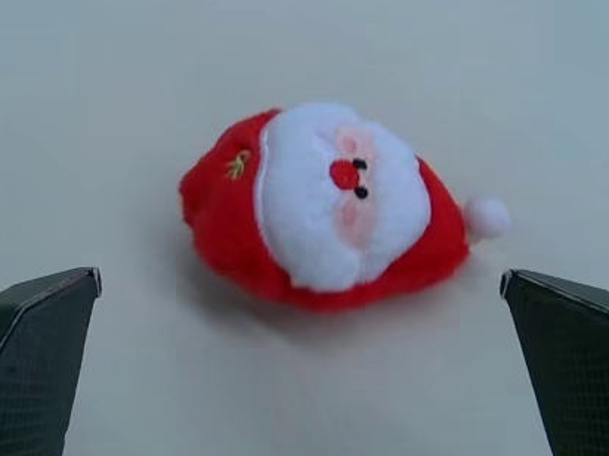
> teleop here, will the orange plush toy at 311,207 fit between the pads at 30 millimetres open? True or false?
False
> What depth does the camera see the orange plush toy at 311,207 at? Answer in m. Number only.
0.15
